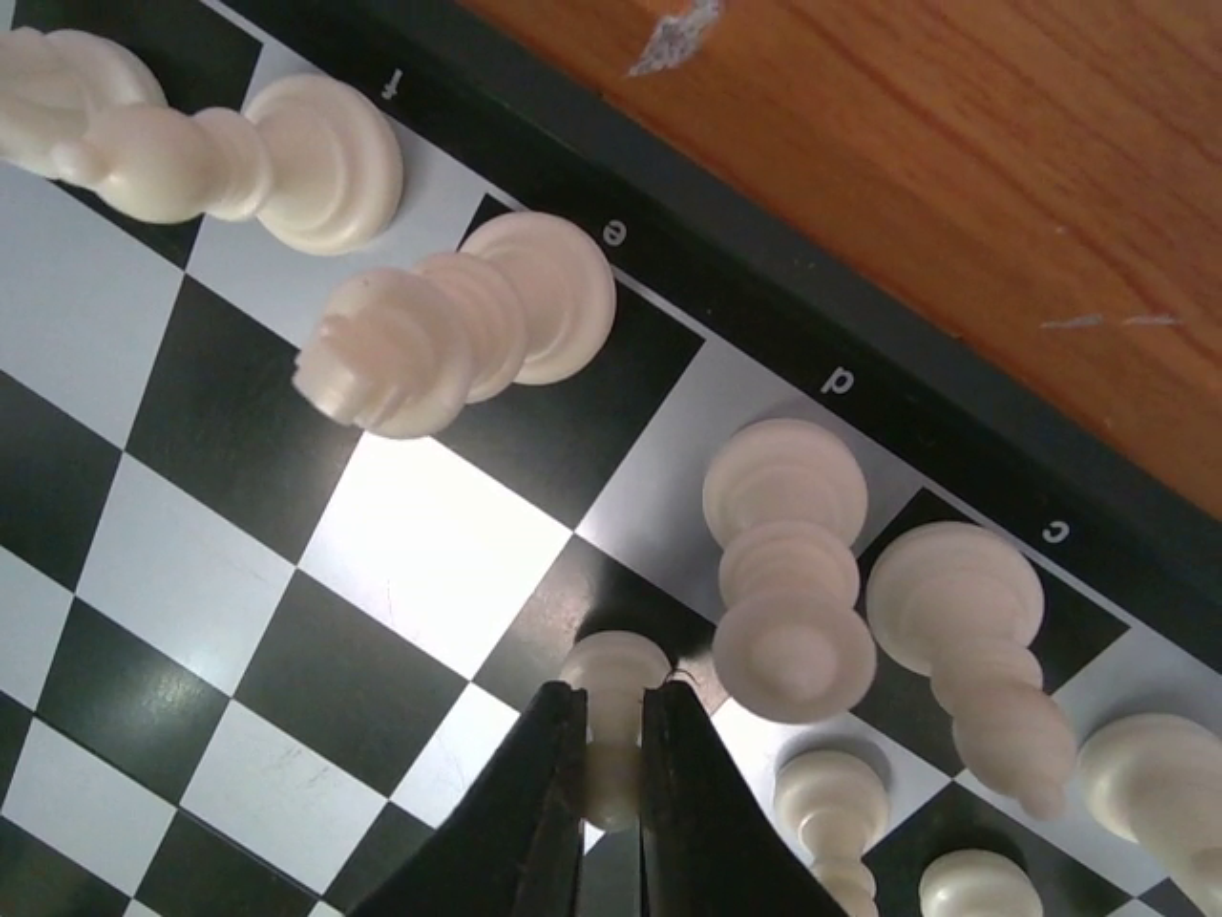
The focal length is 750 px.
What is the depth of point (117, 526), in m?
0.12
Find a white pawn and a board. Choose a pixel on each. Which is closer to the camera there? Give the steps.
White pawn: at (951, 593), depth ≈ 8.3 cm
Board: at (281, 621), depth ≈ 11.7 cm
Comparison: 8.3 < 11.7
Answer: white pawn
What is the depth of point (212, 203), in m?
0.07
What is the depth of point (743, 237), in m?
0.08
